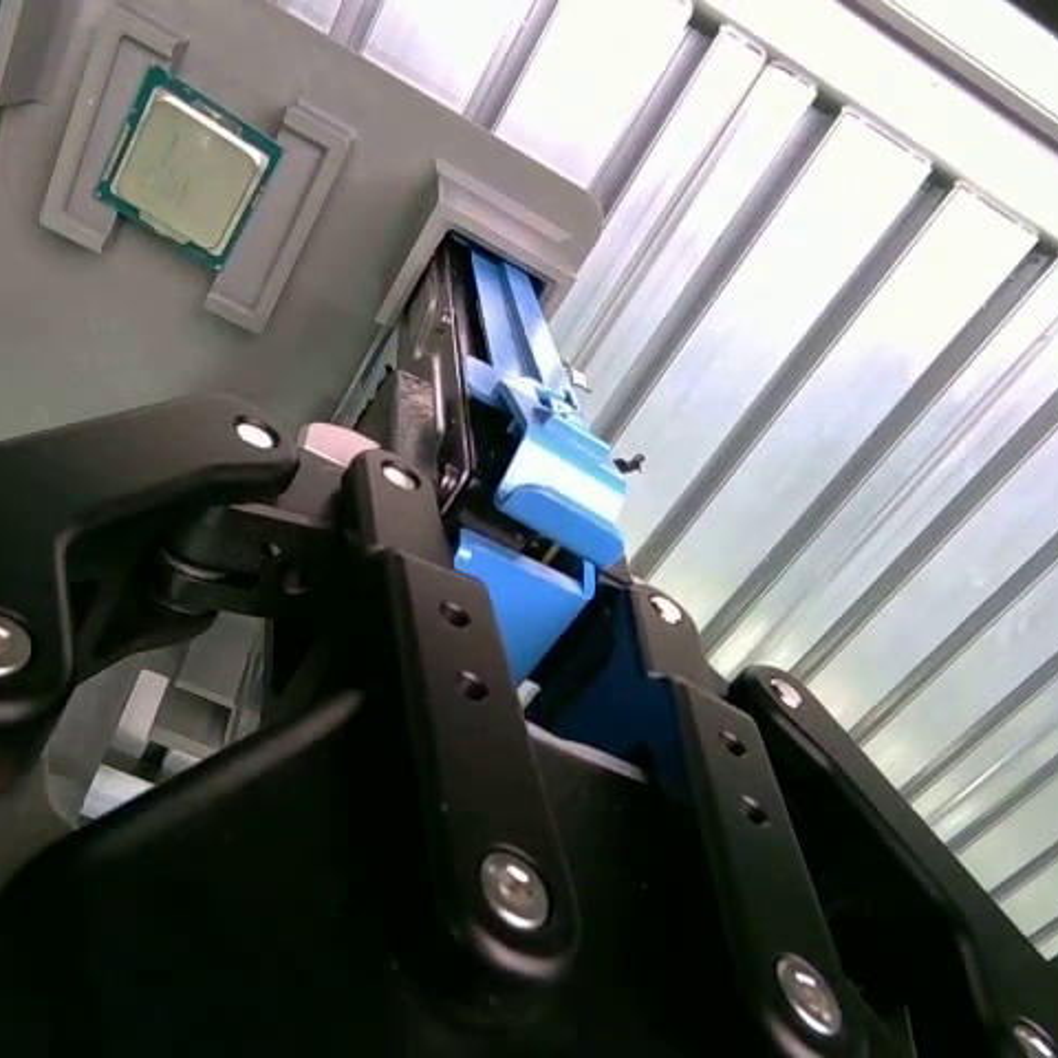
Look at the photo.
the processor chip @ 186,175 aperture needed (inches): 1.4
